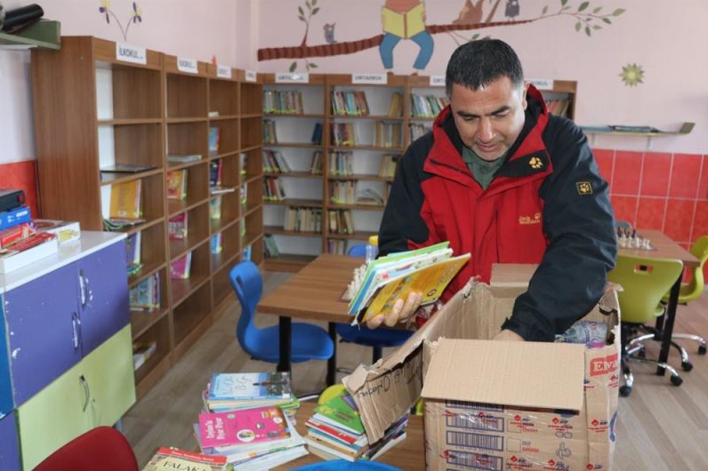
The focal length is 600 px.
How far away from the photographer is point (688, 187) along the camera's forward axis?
246 inches

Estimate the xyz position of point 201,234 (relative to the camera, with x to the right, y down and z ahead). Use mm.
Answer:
(-1210, -11, 4740)

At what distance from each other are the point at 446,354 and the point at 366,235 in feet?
18.0

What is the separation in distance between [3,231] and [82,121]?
880 millimetres

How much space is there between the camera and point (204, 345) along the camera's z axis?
4.55 metres

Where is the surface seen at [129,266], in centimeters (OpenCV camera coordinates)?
(-140, 19, 373)

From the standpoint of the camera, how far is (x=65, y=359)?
259 centimetres

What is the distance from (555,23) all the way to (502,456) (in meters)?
6.01

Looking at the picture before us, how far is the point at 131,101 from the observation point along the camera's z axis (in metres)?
3.84

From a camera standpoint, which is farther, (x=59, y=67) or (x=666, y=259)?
(x=666, y=259)

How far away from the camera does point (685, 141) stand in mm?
6186

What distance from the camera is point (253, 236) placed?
6.38 metres

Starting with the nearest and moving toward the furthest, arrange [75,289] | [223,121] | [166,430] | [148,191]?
1. [75,289]
2. [166,430]
3. [148,191]
4. [223,121]

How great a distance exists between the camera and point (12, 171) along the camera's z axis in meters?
2.97

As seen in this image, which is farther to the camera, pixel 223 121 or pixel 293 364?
pixel 223 121

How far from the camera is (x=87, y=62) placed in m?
2.97

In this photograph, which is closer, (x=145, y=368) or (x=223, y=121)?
(x=145, y=368)

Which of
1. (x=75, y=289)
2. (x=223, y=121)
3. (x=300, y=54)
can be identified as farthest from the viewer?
(x=300, y=54)

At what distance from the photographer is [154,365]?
390 cm

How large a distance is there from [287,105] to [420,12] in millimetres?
1713

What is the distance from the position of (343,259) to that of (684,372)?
2.58m

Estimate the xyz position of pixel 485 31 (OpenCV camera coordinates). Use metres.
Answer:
(1.38, -2.15, 6.29)

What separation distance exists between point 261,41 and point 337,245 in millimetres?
2440
